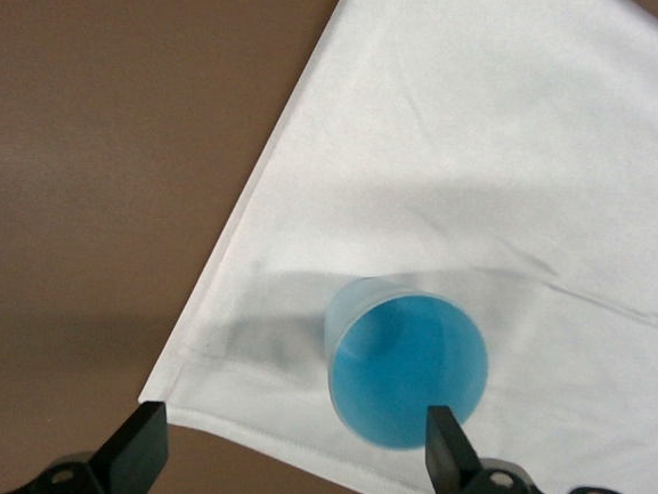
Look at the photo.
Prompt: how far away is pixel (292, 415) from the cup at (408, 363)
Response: 3.3 in

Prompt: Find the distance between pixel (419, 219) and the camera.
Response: 11.0 in

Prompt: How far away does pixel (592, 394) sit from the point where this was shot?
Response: 12.4 in

